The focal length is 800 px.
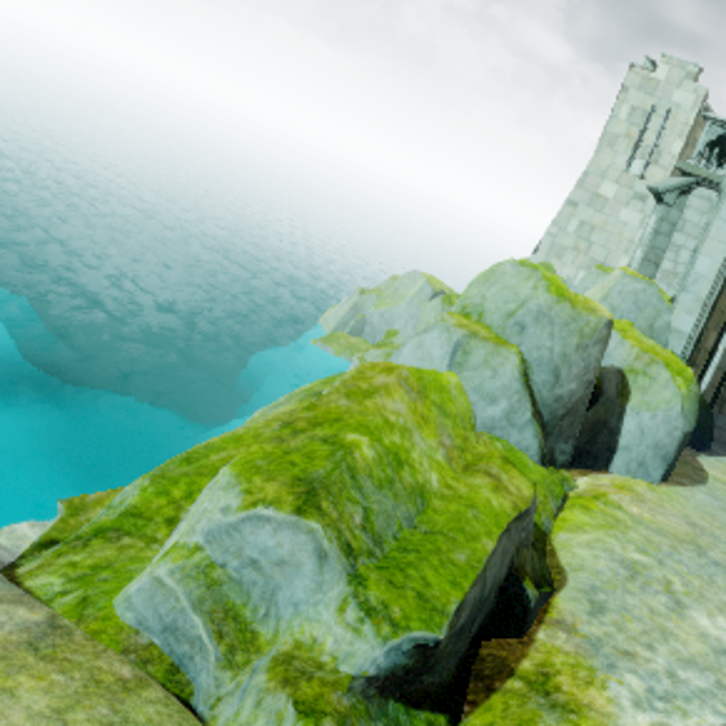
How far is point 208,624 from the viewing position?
514 cm

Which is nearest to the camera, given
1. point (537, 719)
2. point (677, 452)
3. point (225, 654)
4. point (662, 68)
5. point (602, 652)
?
point (225, 654)

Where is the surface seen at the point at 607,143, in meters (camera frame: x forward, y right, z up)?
(44.18, 14.13, 12.47)

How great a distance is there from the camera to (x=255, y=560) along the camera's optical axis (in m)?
5.31

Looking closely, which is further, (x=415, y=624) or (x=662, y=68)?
(x=662, y=68)

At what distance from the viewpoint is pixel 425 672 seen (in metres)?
5.45

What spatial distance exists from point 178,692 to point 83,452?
27.6 meters

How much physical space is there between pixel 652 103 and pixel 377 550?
43.3 metres

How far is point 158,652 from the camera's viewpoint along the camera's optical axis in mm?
5263

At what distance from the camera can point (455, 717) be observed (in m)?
5.75

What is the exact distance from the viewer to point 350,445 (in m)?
5.86

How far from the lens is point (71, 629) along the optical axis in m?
5.00

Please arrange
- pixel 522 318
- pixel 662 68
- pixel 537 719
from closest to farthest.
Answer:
pixel 537 719 → pixel 522 318 → pixel 662 68

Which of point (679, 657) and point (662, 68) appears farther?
point (662, 68)

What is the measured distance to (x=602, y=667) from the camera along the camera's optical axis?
6538mm

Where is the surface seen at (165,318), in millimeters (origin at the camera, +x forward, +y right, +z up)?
(76716, -16373, 3726)

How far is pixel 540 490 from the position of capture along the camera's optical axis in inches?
395

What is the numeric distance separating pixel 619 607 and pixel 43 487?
21497mm

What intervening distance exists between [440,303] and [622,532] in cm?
1874

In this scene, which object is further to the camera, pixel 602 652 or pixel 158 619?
pixel 602 652

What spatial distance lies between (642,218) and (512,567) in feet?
130

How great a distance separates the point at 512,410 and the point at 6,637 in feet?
22.6

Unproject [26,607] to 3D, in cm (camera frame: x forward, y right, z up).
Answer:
(516, -189, -146)
